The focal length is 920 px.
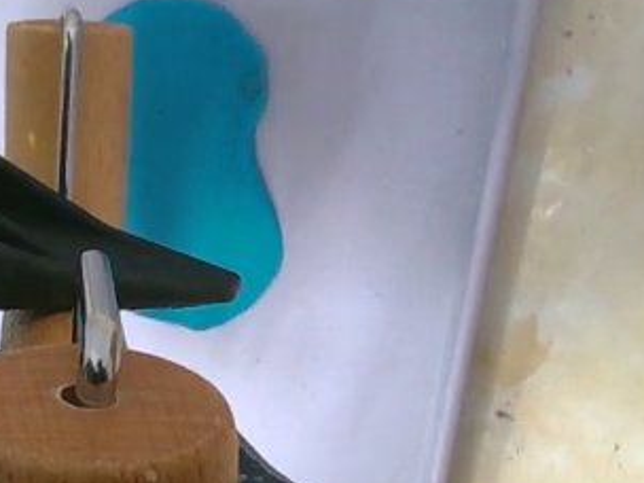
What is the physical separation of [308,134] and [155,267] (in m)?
0.089

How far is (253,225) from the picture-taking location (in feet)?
0.849

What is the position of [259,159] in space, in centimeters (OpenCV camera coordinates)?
(-1.8, -2.2, 25.3)

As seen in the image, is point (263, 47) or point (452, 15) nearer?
point (452, 15)

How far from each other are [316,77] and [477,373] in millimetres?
85

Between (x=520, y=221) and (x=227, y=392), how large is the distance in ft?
0.348

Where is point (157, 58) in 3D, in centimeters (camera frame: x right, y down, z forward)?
(-4.6, -5.1, 25.6)

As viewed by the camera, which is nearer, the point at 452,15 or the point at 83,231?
the point at 83,231

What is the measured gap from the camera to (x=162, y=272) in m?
0.166

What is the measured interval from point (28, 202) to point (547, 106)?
0.115 m

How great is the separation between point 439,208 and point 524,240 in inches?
0.81

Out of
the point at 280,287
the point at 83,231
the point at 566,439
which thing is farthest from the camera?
the point at 280,287

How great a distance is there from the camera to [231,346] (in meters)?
0.277

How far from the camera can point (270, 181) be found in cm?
25.4

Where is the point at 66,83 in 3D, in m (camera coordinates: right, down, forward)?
(-0.051, -0.032, 0.180)

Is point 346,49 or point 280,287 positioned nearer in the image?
point 346,49

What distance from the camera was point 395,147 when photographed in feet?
0.769

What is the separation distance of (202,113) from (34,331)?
0.115m

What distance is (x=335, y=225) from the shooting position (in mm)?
249

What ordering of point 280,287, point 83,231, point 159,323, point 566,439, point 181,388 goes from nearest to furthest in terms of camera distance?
point 181,388
point 83,231
point 566,439
point 280,287
point 159,323

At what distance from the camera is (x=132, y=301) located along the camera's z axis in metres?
0.161

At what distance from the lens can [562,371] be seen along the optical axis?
235 millimetres

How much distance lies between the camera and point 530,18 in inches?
8.31
